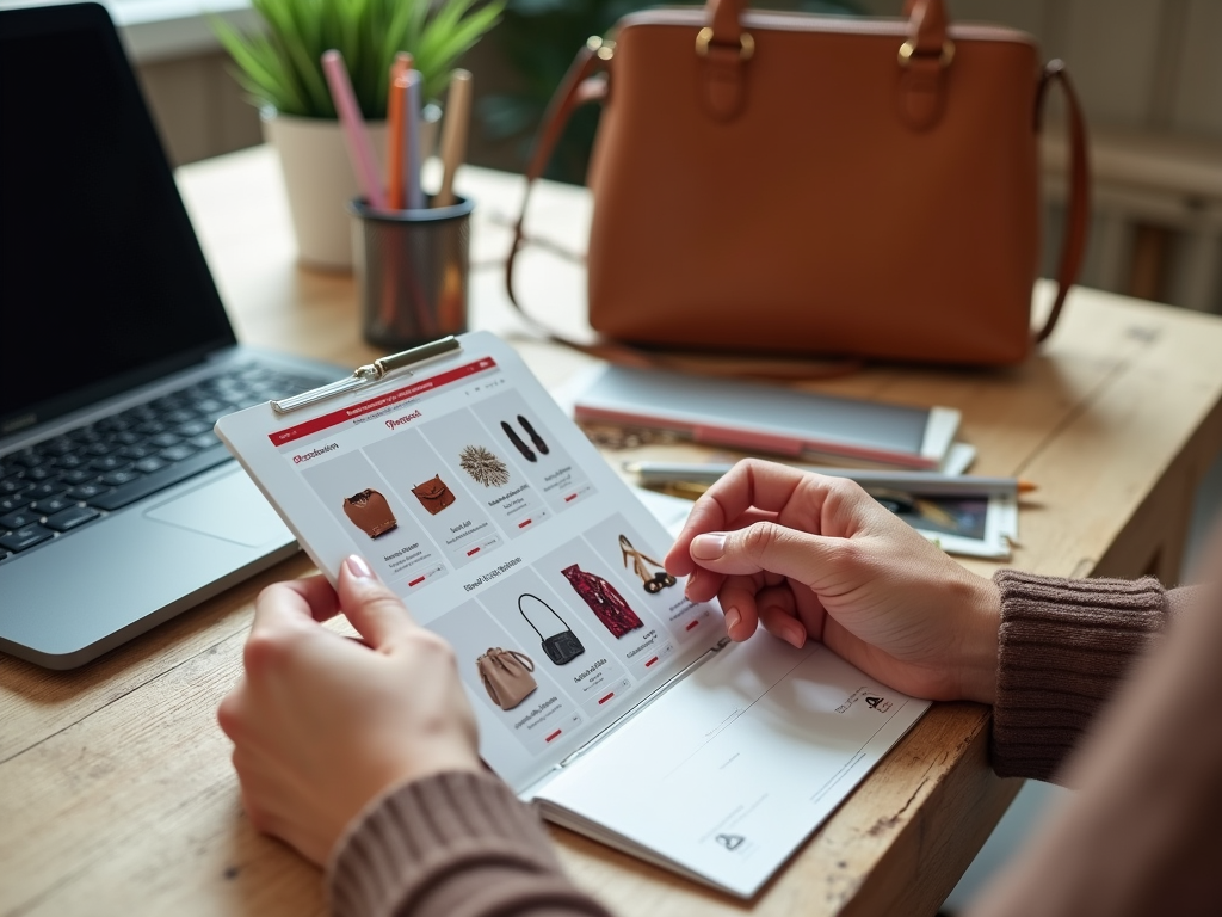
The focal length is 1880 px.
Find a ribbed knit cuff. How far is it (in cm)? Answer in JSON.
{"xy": [1062, 660], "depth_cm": 78.8}
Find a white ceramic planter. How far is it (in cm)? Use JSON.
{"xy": [323, 182], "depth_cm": 118.8}
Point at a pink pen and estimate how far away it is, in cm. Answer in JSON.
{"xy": [353, 129], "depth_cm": 108.2}
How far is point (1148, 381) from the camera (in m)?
1.105
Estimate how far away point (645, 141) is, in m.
1.084
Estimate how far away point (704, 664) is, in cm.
80.1
